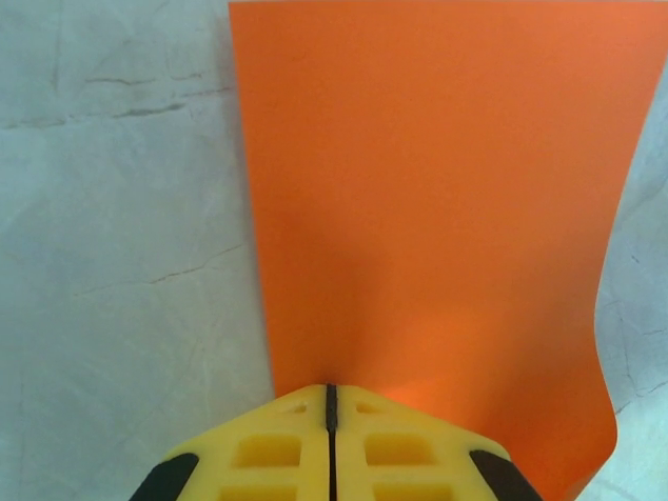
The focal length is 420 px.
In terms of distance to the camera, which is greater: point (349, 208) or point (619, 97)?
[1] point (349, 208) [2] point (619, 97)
2
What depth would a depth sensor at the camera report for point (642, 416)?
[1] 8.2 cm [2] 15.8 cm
2
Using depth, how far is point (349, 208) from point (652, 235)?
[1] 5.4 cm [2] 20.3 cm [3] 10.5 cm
3
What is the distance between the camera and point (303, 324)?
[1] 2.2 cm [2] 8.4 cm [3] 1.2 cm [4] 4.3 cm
2
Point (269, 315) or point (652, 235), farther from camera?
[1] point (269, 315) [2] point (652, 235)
2
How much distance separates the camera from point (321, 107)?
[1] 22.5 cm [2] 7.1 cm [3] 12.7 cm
2
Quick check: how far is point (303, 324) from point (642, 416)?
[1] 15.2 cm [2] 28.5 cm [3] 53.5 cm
1
